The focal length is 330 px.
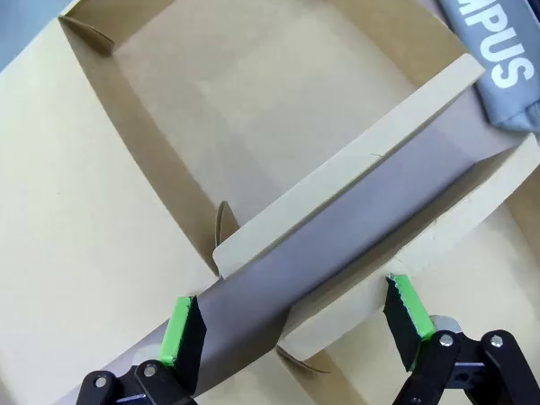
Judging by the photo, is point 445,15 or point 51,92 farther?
point 445,15

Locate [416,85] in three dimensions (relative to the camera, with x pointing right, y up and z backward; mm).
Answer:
(116, 94, -231)

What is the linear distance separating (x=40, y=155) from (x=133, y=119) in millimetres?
72

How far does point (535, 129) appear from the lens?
0.628ft

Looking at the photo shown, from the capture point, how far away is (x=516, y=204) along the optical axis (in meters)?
0.204

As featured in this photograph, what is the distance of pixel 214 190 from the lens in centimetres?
24.9

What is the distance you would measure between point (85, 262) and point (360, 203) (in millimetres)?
186

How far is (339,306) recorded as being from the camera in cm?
15.0

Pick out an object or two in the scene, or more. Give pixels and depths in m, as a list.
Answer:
- grey fabric zip pencil case (510, 70): 0.191 m

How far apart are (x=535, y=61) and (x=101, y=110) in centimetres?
30.8

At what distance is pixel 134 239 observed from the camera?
0.161 metres

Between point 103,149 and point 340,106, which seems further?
point 340,106

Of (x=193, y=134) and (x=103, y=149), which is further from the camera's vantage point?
(x=193, y=134)

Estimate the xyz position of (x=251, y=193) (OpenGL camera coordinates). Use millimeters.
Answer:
(-14, 7, -246)

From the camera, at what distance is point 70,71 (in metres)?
0.181

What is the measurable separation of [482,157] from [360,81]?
0.384 feet

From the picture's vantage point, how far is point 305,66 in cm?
24.6

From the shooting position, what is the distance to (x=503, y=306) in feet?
0.695
